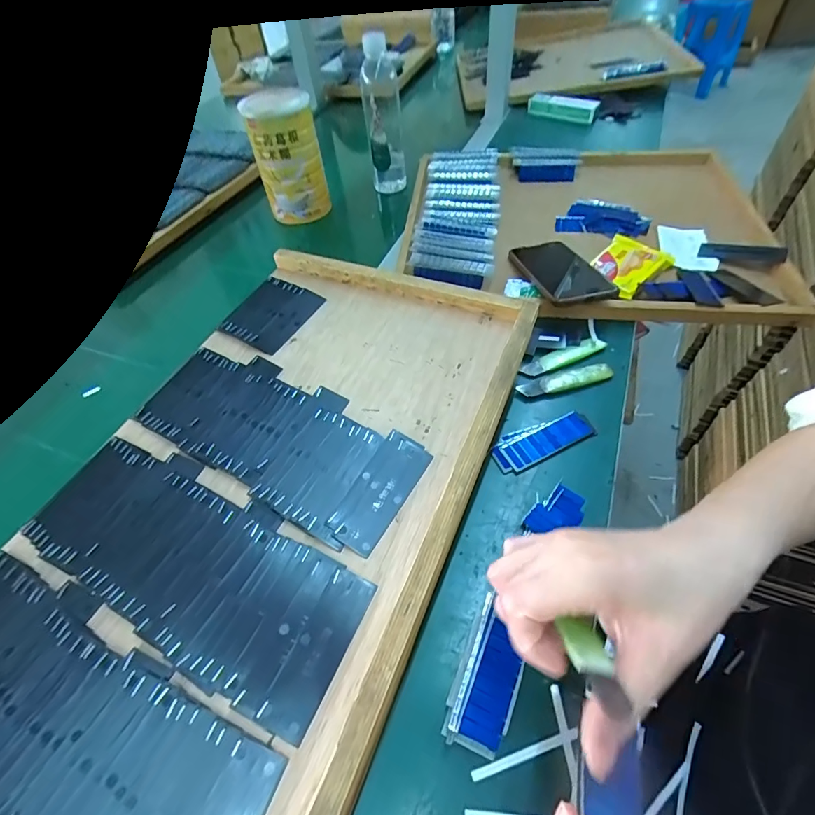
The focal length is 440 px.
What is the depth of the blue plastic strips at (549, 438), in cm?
42.3
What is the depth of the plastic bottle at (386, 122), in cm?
70.3
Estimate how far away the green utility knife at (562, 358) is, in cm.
48.1
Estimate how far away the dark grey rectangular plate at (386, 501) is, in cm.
32.6
